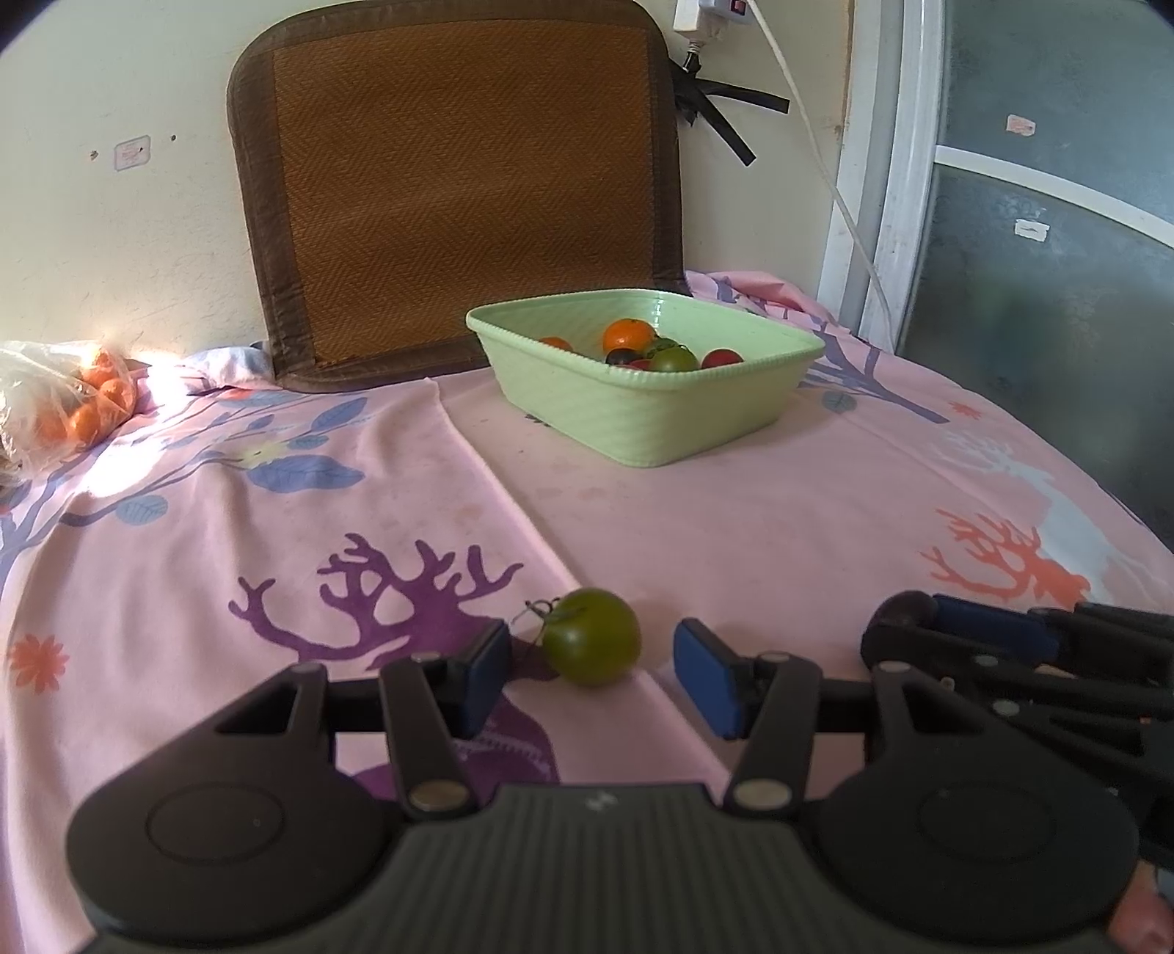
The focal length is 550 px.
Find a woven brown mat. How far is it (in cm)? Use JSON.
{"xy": [456, 169], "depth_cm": 35.6}
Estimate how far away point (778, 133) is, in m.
0.474
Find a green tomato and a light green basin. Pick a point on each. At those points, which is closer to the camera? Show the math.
Green tomato: at (591, 637), depth ≈ 14.0 cm
Light green basin: at (646, 408), depth ≈ 22.7 cm
Compare the depths: 14.0 < 22.7
Closer to the camera: green tomato
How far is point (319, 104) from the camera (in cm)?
28.1
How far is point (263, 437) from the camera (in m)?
0.266
